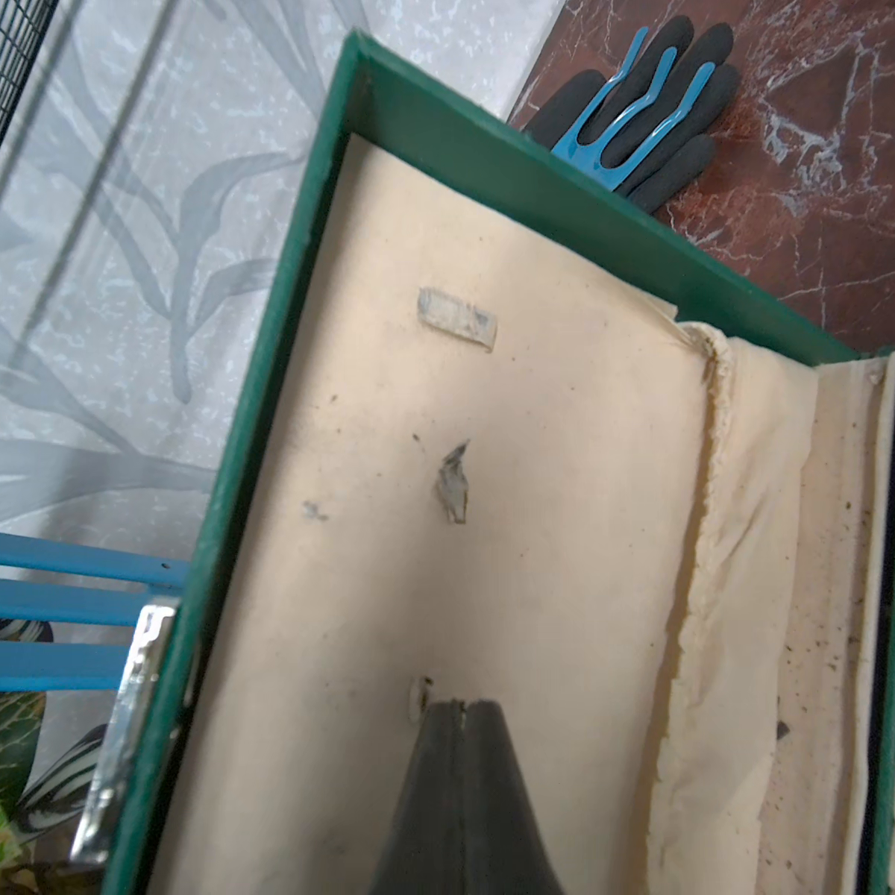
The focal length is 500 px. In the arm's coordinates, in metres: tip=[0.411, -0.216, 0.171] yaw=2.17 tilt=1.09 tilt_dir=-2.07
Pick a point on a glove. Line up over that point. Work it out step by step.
Glove: pixel (681, 156)
Going straight down, the gripper lands at: (592, 720)
Gap right in the image ≈ 0.039 m
Gap up in the image ≈ 0.256 m
Image right, in the arm's axes = (cos(yaw), sin(yaw)) = (cos(2.17), sin(2.17)) = (-0.564, 0.826)
Image up, in the arm's axes = (-sin(yaw), cos(yaw)) = (-0.826, -0.564)
Move = gap right * image right + gap up * image up = 0.039 * (-0.564, 0.826) + 0.256 * (-0.826, -0.564) = (-0.233, -0.112) m
Goal = tip + move = (0.411, -0.216) + (-0.233, -0.112) = (0.178, -0.328) m
Distance to move = sqrt((-0.233)^2 + (-0.112)^2) = 0.259 m
Lined up to begin with (within 0.02 m)? 0.259 >= 0.02, so no
